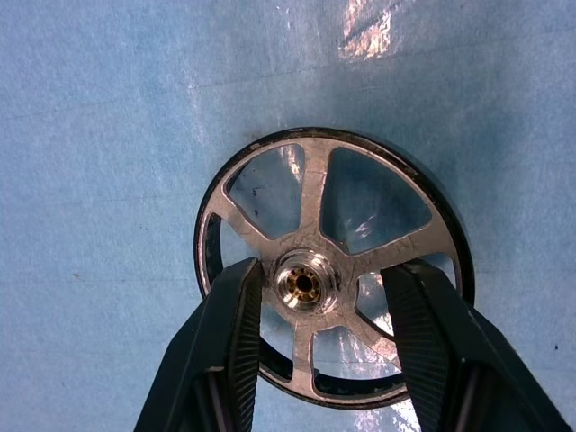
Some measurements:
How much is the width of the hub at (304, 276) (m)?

Maybe 0.018 m.

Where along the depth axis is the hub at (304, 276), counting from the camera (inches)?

Depth: 4.0 in.

